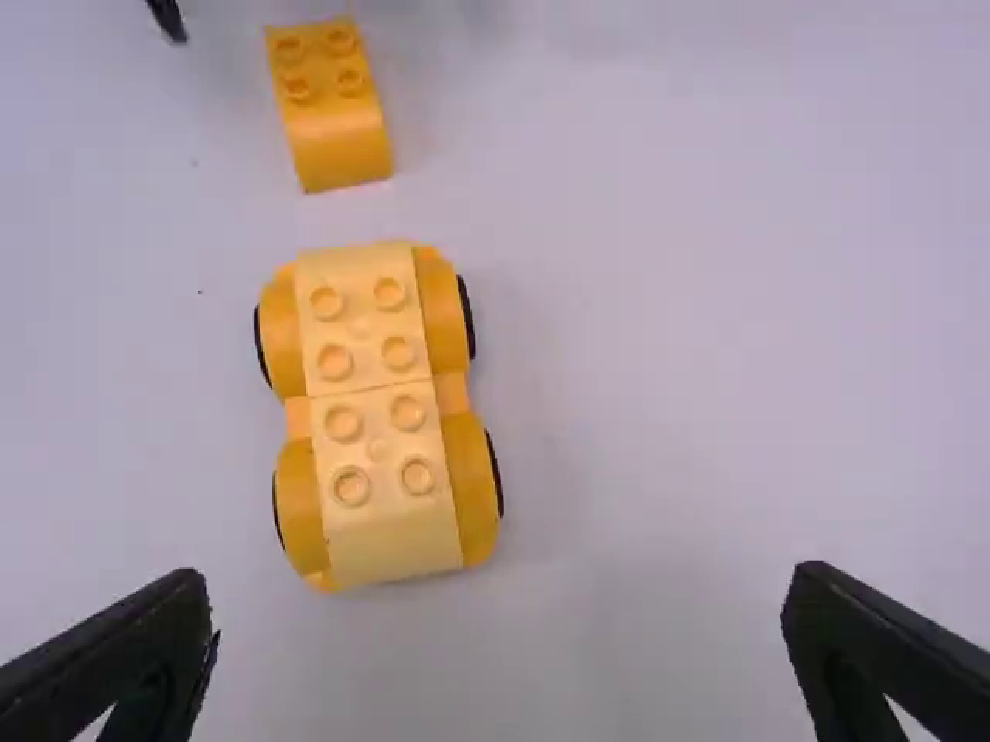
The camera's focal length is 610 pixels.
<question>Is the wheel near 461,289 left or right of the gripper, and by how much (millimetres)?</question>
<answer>Left: 12 mm</answer>
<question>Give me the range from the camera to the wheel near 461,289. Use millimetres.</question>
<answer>182 mm</answer>
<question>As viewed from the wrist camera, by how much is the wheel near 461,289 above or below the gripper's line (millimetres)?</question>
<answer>Up: 17 mm</answer>
